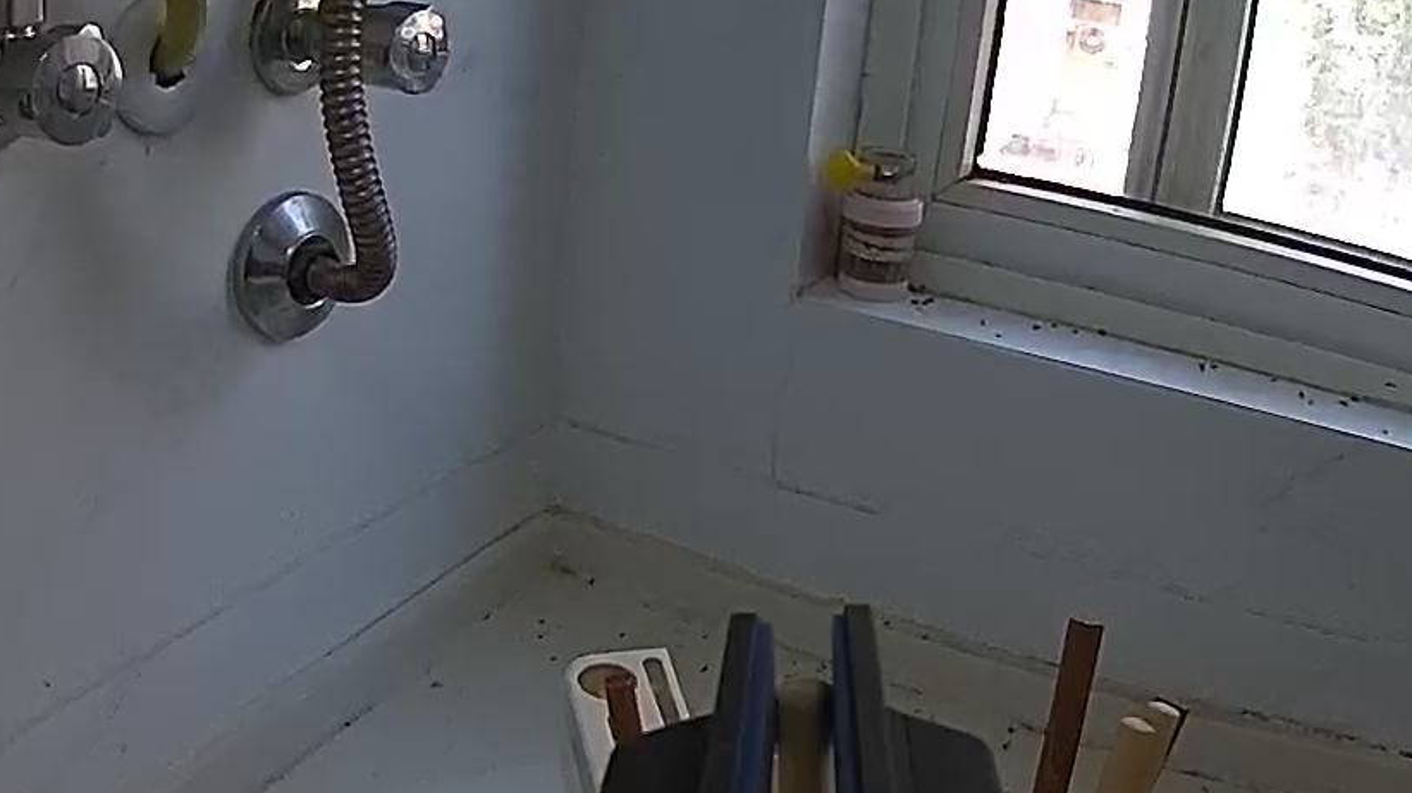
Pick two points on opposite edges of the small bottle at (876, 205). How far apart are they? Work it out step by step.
True size ≈ 8.2 cm
Opposite edges: (870, 151), (888, 300)
Apparent size = √((888 − 870)² + (300 − 151)²) = 150 px
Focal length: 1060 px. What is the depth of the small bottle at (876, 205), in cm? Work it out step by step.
Distance from the camera = focal length × true size ÷ apparent size = 1060 × 8.2 ÷ 150 = 57.9 cm
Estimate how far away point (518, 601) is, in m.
0.636
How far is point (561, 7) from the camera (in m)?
0.546
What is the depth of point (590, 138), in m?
0.592
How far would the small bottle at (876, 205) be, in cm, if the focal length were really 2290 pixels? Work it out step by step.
Distance from the camera = focal length × true size ÷ apparent size = 2290 × 8.2 ÷ 150 = 125.2 cm
